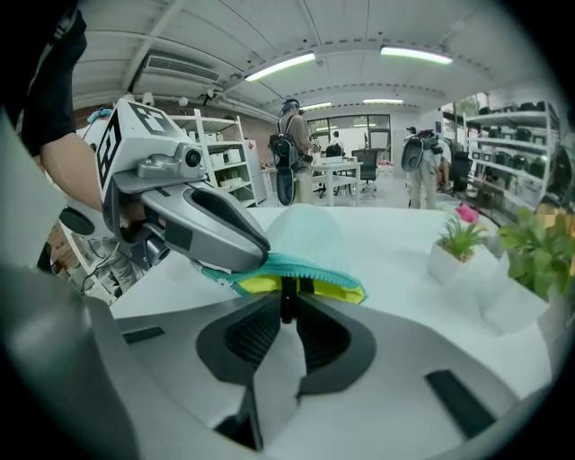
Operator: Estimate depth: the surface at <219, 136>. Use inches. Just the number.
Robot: 78.2
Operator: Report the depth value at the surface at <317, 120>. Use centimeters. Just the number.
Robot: 427.2
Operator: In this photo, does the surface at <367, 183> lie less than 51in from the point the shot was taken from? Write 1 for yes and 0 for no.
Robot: 0
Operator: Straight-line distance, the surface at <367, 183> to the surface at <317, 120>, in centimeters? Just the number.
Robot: 324.8
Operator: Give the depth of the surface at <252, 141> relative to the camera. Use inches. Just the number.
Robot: 111.8
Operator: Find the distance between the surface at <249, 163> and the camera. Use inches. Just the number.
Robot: 110.5
